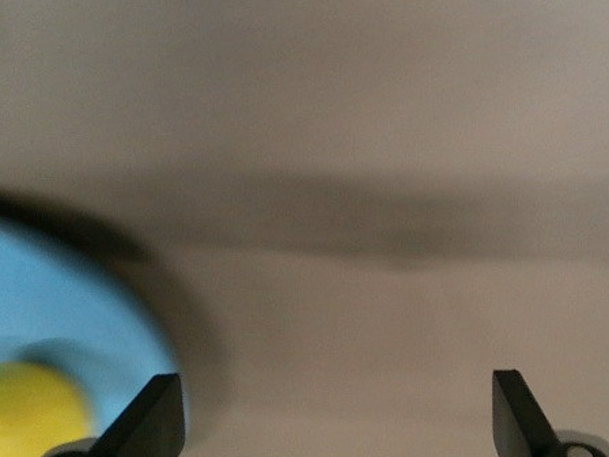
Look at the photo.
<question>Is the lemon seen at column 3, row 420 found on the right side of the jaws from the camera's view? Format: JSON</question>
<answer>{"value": false}</answer>
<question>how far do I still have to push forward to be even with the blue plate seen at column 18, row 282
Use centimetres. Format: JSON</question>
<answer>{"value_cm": 10.0}</answer>
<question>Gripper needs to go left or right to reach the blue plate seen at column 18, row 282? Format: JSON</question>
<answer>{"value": "left"}</answer>
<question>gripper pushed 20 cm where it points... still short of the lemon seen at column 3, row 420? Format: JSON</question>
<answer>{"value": false}</answer>
